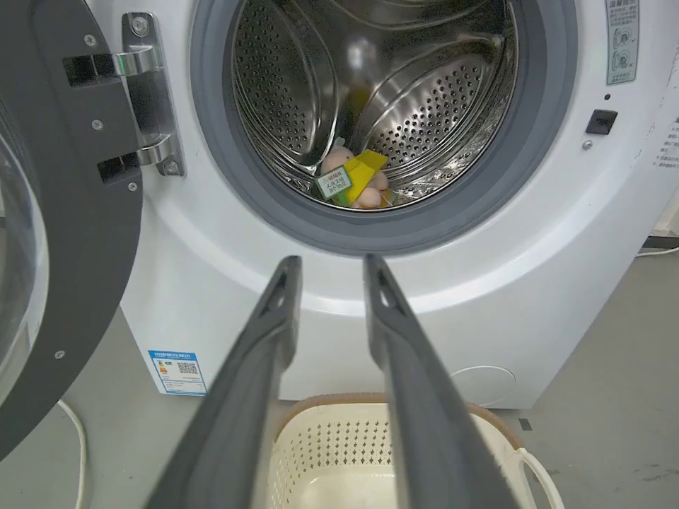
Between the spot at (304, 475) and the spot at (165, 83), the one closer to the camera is the spot at (165, 83).
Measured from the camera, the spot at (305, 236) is 39.0 centimeters away.
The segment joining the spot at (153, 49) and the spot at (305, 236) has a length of 22.2 centimeters.
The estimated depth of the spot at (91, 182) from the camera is 26.1 centimeters.
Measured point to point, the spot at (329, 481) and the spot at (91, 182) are 47.5 centimeters apart.
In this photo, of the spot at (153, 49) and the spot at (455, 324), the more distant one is the spot at (455, 324).
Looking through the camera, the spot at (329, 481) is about 49.0 centimeters away.
